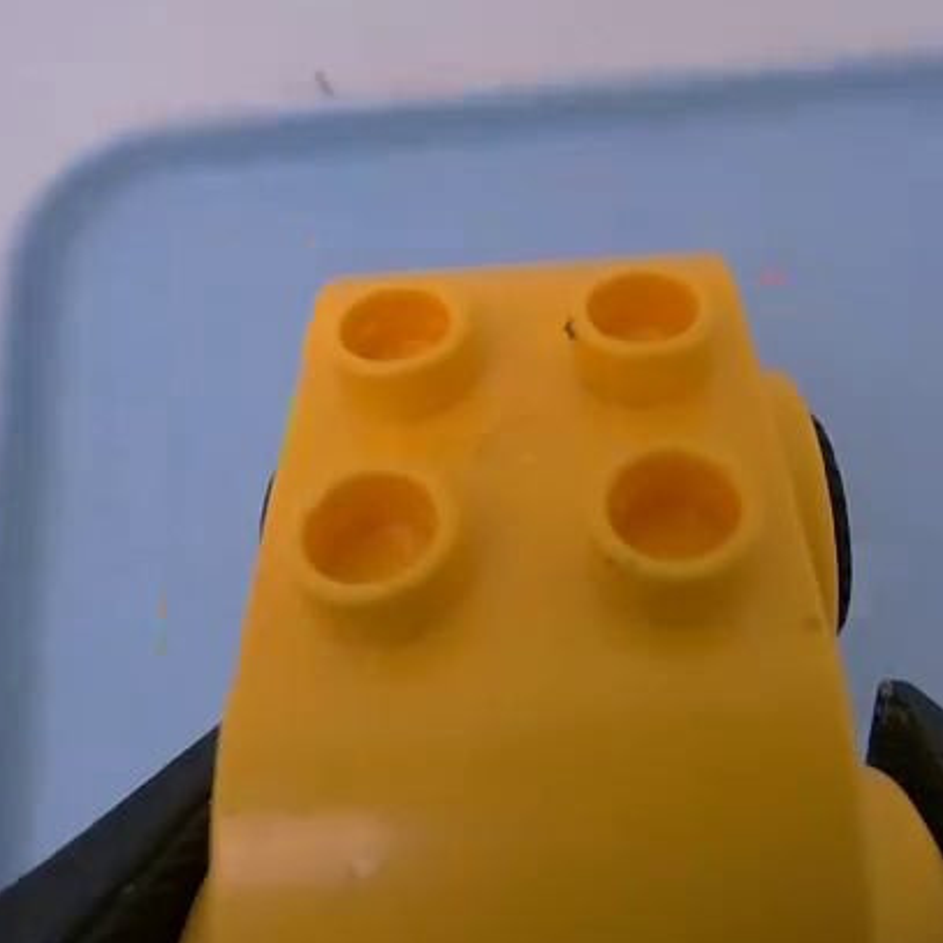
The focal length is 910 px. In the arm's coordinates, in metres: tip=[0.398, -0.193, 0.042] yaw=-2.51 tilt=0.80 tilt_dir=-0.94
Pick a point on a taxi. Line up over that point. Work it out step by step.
Taxi: pixel (529, 747)
Going straight down, the gripper lands at: (584, 740)
Offset right in the image ≈ -0.003 m
Offset up in the image ≈ 0.000 m
Image right, in the arm's axes = (cos(yaw), sin(yaw)) = (cos(-2.51), sin(-2.51)) = (-0.807, -0.590)
Image up, in the arm's axes = (-sin(yaw), cos(yaw)) = (0.590, -0.807)
Move = offset right × image right + offset up × image up = -0.003 × (-0.807, -0.590) + 0.000 × (0.590, -0.807) = (0.002, 0.002) m
New position = tip + move = (0.398, -0.193) + (0.002, 0.002) = (0.400, -0.191) m
Length of the move = √(0.002² + 0.002²) = 0.003 m
Lined up before the move (within 0.02 m)? 0.003 < 0.02, so yes
